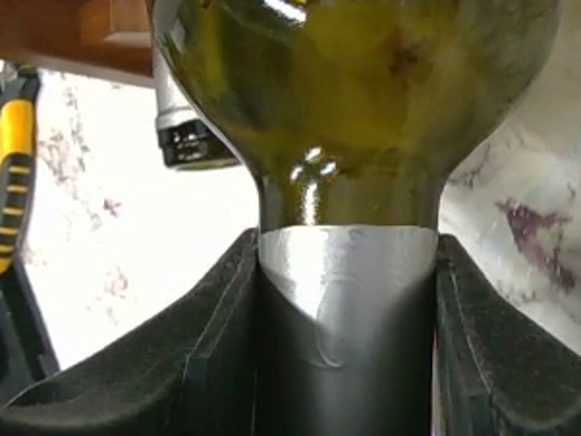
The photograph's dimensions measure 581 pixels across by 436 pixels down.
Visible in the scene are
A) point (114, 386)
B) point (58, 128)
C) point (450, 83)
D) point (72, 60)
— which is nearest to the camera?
point (114, 386)

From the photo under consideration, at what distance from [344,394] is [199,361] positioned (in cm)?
2.9

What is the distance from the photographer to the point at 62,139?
36.9 centimetres

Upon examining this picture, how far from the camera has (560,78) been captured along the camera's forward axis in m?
0.174

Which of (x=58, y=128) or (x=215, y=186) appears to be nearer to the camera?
(x=215, y=186)

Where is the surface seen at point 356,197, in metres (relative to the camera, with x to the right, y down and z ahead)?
(0.010, -0.003, 0.116)

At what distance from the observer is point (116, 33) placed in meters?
0.257

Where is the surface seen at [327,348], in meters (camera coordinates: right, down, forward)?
(0.006, 0.019, 0.113)

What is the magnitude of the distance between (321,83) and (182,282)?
190 millimetres

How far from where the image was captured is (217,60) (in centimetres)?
11.5

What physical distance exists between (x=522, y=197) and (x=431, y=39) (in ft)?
0.283

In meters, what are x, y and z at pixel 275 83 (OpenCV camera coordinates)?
(-0.002, -0.020, 0.112)

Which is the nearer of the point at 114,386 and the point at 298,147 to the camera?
the point at 114,386

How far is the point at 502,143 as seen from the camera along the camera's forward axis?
18.6 cm

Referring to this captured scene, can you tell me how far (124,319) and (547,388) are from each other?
26.1 cm

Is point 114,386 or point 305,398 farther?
point 305,398

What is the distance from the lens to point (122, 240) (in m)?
0.322

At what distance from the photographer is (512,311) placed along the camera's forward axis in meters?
0.102

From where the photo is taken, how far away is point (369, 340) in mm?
112

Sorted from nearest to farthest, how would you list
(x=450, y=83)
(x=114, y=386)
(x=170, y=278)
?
(x=114, y=386)
(x=450, y=83)
(x=170, y=278)

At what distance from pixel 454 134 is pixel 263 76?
0.103 feet

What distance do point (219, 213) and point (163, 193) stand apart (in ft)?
0.123

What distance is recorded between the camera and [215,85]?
0.388 feet
